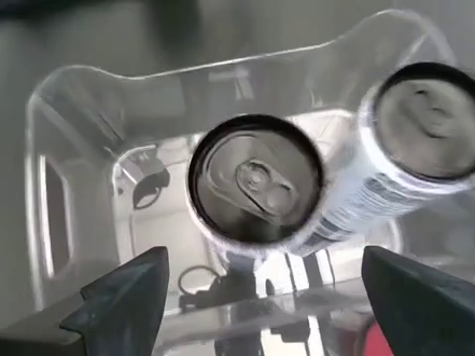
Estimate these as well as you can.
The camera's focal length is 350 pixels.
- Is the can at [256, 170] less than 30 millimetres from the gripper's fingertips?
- no
